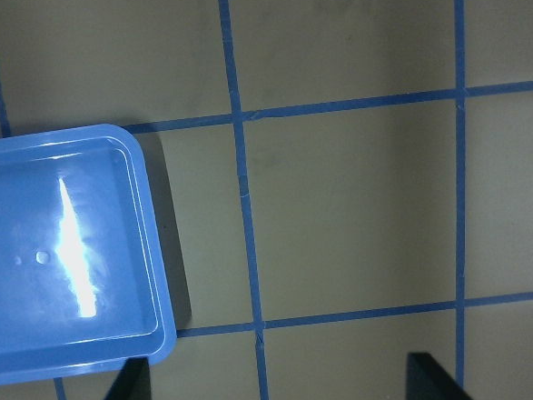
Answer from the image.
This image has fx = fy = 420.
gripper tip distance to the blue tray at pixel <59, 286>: 39cm
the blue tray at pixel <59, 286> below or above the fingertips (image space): above
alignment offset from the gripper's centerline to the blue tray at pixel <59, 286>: 22cm to the left and 6cm down
